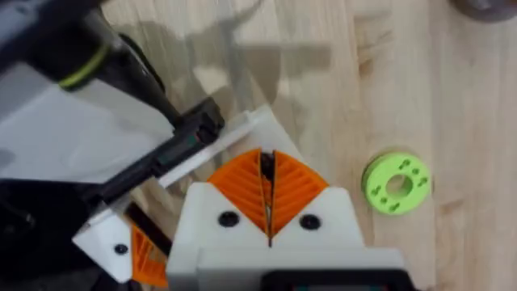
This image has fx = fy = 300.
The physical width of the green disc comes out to 8.8 centimeters.
